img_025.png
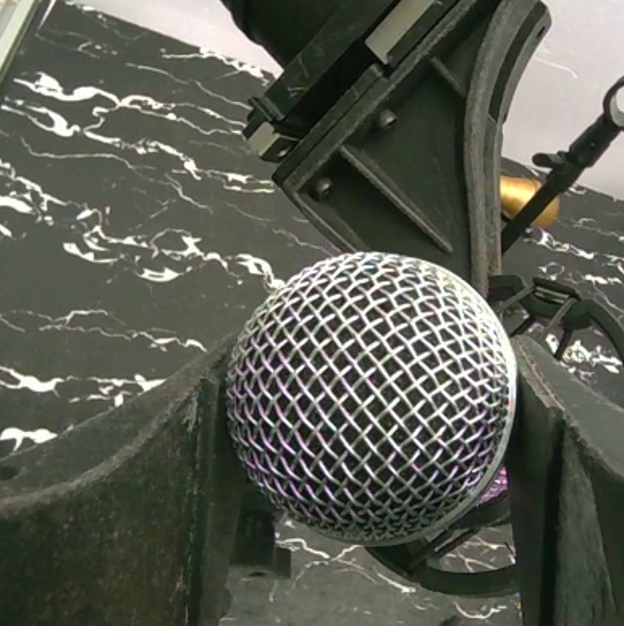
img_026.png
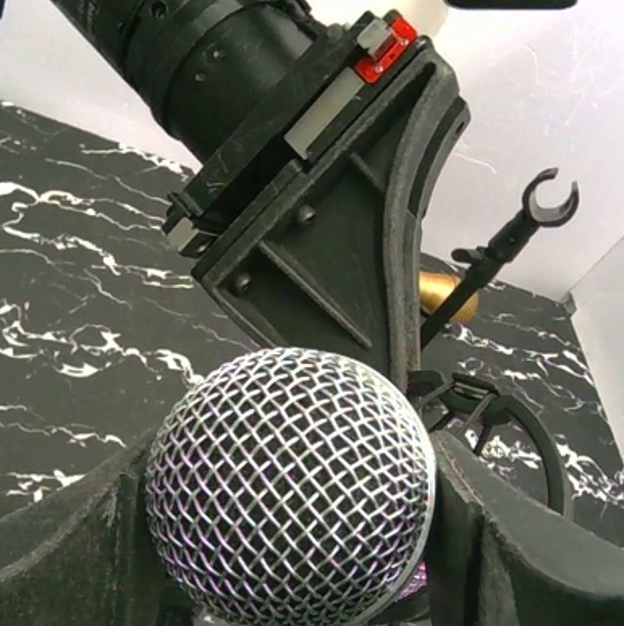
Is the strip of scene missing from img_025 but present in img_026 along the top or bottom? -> Top.
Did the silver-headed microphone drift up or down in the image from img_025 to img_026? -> Down.
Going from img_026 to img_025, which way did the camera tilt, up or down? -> Down.
